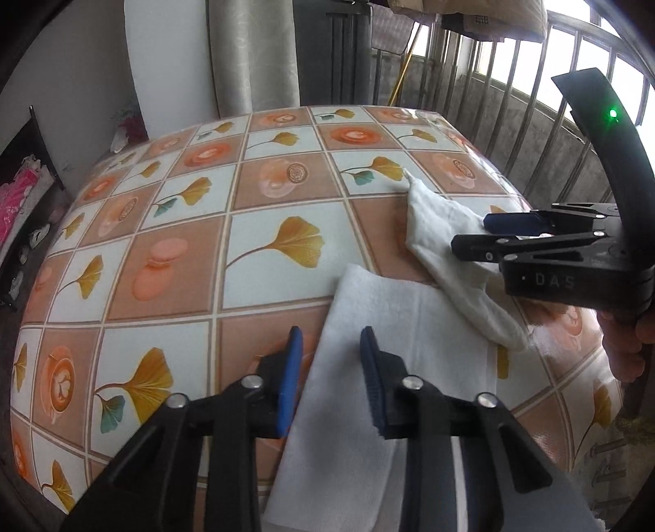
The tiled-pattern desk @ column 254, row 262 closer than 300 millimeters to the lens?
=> yep
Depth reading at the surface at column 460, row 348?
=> about 119 millimeters
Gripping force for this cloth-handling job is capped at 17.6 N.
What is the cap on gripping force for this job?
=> The gripping force is capped at 17.6 N.
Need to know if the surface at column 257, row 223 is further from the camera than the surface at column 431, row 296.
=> yep
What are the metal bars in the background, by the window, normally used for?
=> They form a railing that keeps people from falling.
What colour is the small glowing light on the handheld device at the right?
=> Green
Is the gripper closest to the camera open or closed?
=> The gripper is open, with a gap between its two jaws.
